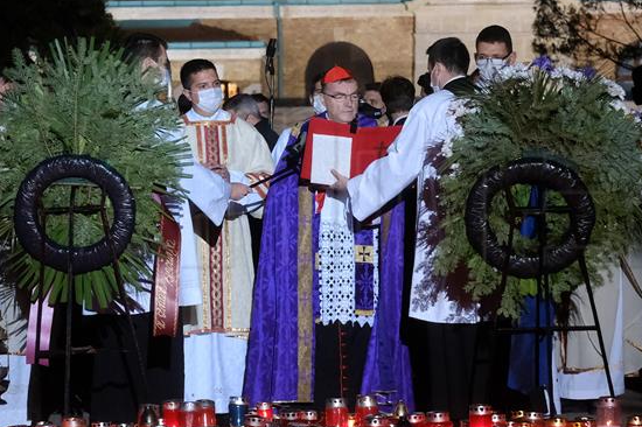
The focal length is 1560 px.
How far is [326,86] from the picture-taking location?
9.88 metres

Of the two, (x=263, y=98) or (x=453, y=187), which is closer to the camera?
(x=453, y=187)

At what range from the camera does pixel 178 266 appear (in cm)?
932

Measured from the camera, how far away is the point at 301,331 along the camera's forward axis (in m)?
10.0

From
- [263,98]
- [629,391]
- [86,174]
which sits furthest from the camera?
[263,98]

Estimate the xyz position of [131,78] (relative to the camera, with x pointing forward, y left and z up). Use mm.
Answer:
(8823, 1077, 766)

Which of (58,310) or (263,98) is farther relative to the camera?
(263,98)

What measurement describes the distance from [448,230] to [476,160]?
450 mm

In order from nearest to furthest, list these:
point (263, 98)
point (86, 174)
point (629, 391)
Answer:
point (86, 174), point (629, 391), point (263, 98)

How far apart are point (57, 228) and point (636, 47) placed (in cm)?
1018

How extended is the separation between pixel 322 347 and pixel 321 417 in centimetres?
110

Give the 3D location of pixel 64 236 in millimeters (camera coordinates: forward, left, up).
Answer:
(8763, 1445, -129)

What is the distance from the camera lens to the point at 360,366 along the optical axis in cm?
1014

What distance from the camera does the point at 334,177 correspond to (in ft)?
32.0

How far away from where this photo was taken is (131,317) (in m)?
9.26

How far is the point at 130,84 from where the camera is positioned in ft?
29.0

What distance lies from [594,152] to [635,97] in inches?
114

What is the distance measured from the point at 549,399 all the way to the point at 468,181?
56.2 inches

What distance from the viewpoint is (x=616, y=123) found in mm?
8832

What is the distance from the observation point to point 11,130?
873 cm

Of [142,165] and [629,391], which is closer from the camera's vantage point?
[142,165]

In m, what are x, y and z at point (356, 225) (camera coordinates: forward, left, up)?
(10.09, -0.23, -0.08)

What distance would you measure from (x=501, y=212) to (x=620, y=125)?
32.9 inches
